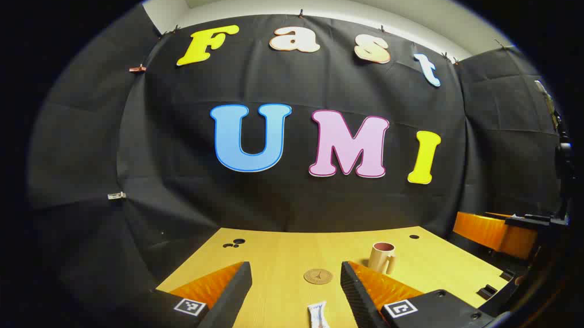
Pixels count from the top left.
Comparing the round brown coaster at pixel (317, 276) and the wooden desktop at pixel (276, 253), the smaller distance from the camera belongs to the round brown coaster.
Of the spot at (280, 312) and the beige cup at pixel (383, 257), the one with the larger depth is the beige cup at pixel (383, 257).
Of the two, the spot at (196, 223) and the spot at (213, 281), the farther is the spot at (196, 223).
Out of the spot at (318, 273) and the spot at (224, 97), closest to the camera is the spot at (318, 273).
